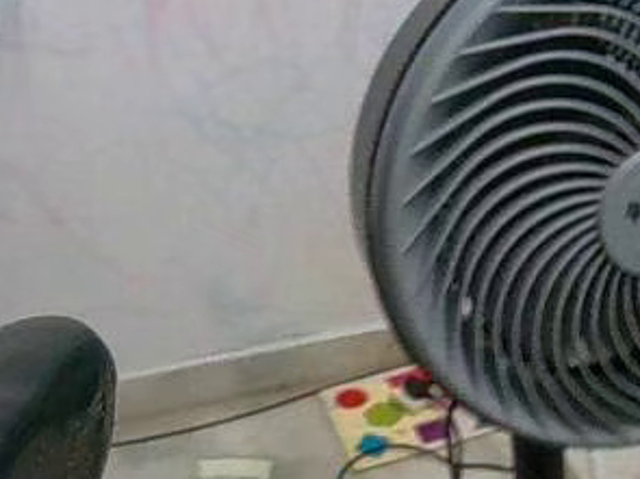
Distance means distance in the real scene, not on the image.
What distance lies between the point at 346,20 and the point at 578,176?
81.1 centimetres

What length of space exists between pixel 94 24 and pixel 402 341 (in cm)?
83.5

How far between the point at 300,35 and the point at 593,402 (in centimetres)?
81.9

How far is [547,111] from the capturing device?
38.0 centimetres

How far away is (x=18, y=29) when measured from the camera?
110.7cm

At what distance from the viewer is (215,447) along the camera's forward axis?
1.24 metres

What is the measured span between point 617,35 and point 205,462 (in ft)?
3.20

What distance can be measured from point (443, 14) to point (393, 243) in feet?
0.32

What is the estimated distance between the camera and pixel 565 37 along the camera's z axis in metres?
0.37

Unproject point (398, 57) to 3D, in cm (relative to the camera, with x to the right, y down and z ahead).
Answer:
(3.4, -7.9, 39.5)

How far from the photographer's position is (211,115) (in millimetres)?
1180

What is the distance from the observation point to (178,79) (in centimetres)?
115.6

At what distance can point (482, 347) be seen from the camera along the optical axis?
0.41m

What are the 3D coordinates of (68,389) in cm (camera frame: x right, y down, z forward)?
(-2.4, 1.4, 8.4)

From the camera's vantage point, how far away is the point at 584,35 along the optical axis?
0.37 metres

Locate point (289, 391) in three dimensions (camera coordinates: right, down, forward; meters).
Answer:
(-0.046, 0.232, 1.328)

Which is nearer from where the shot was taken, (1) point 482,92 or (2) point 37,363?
(2) point 37,363

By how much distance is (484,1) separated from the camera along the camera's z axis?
14.24 inches

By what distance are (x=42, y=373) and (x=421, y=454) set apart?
3.739ft
